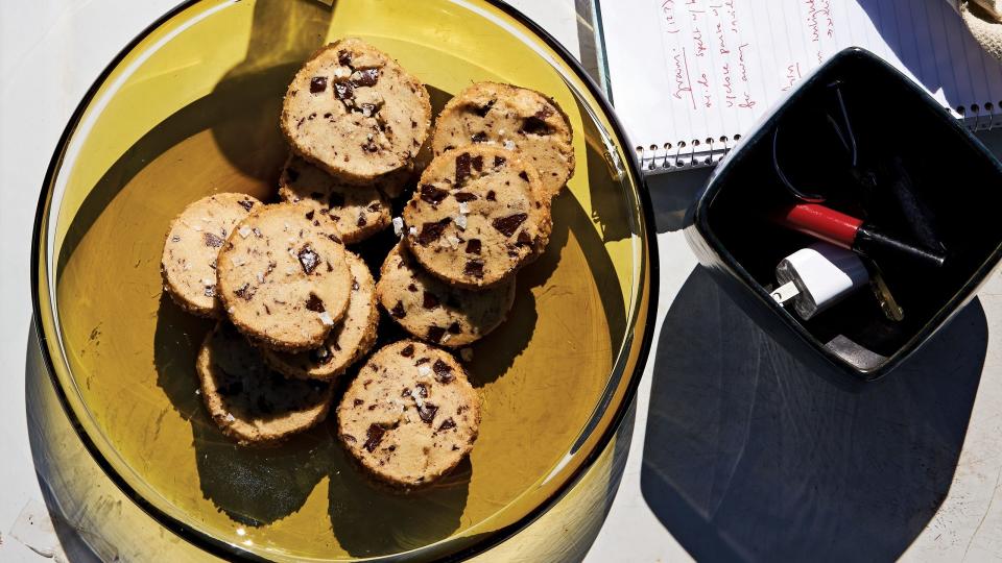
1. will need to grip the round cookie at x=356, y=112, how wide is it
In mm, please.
60 mm or so.
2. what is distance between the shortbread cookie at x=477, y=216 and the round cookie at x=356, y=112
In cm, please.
6.7 cm or so.
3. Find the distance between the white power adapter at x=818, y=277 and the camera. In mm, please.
It's 569 mm away.
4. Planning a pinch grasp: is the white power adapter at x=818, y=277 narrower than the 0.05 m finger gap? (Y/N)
Y.
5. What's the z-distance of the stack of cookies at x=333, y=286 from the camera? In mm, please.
Maybe 553 mm.
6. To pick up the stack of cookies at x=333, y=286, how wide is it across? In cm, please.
Around 17.7 cm, I'd say.
